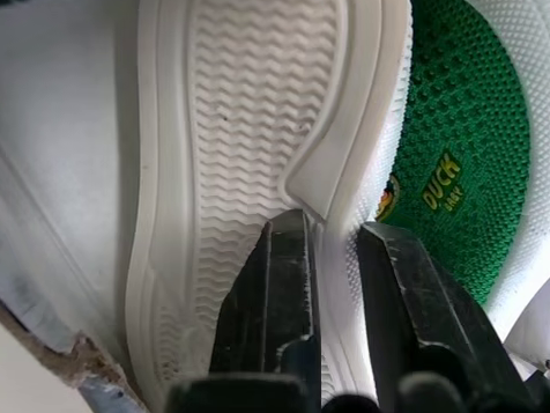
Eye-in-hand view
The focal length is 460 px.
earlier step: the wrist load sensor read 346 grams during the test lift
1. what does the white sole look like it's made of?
it looks like it's made of rubber.
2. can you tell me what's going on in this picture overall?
a black two-jawed gripper is reaching in at a white shoe whose patterned sole faces the camera. next to it is another white shoe with a green textured insole. they seem to be sitting in or against something pale grey with a worn, brownish edge at the lower left.
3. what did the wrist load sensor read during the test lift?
346 grams
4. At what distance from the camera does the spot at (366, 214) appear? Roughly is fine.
10cm.
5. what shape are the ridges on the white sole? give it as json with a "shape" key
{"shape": "wavy"}
